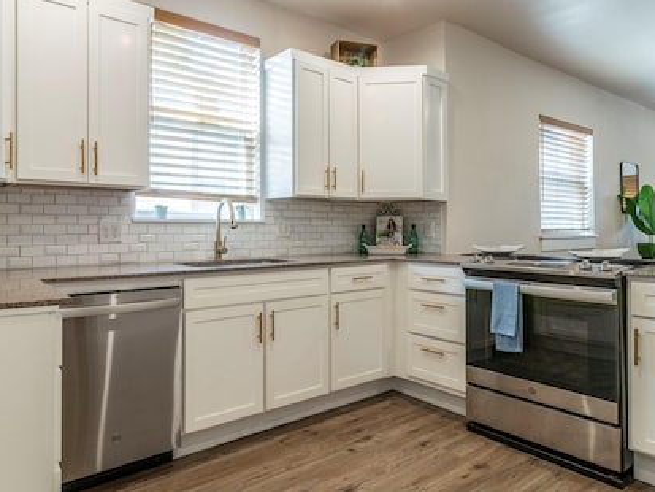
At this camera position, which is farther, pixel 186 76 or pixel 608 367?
pixel 186 76

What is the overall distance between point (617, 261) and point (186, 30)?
9.46 feet

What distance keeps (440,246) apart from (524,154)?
1.42m

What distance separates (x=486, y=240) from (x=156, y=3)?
3023mm

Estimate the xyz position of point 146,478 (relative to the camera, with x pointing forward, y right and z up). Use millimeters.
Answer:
(2185, -833, -1064)

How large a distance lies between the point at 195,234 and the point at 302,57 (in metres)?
1.35

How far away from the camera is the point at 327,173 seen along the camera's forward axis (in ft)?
11.0

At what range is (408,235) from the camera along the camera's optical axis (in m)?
3.92

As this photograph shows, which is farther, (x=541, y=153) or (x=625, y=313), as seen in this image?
(x=541, y=153)

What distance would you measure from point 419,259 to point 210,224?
139 cm

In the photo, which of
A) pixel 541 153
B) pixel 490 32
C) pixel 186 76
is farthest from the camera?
pixel 541 153

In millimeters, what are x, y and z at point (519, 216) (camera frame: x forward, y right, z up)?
(4413, 1710, 269)

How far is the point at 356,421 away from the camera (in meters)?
2.92

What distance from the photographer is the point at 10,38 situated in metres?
2.03

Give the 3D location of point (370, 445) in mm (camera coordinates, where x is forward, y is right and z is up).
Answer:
(2594, 220, -1053)

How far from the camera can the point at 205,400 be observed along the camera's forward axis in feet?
7.91

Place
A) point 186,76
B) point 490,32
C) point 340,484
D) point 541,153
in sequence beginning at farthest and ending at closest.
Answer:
point 541,153
point 490,32
point 186,76
point 340,484

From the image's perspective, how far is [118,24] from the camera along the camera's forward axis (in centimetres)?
236

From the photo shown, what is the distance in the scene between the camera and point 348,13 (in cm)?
355

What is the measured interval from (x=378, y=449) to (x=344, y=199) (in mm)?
1713

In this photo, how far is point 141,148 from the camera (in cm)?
247

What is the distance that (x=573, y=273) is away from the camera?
2.37 metres

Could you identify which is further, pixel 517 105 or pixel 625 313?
pixel 517 105
